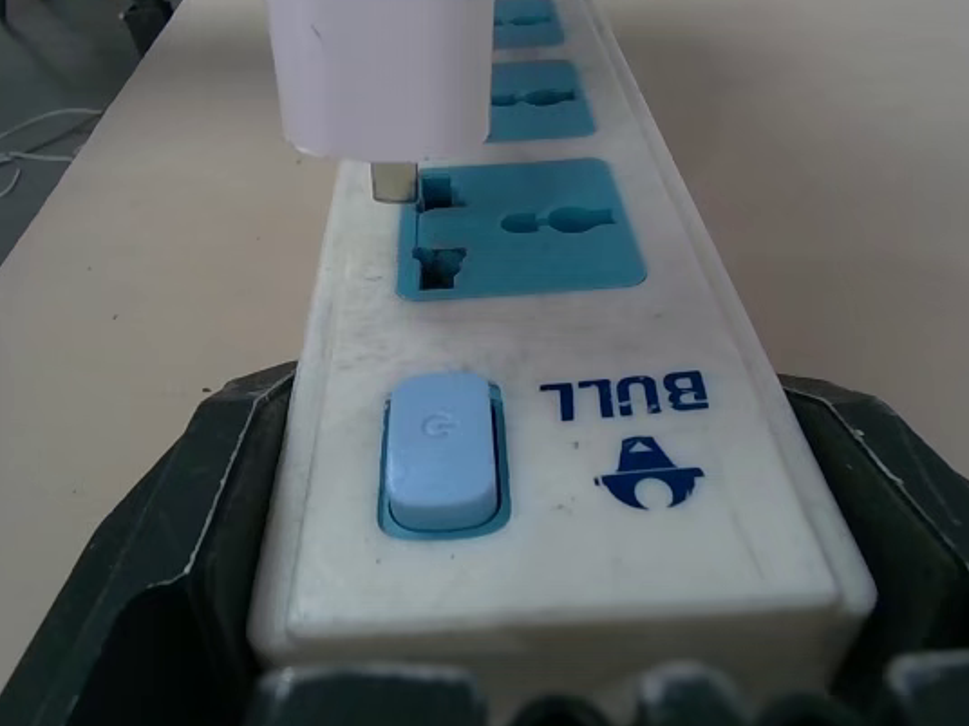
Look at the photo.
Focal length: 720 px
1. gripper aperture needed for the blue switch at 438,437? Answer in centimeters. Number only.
1.0
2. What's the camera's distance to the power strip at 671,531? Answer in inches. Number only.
2.5
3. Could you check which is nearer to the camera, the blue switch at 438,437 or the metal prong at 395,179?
blue switch
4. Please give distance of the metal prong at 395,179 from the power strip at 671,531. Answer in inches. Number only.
2.5
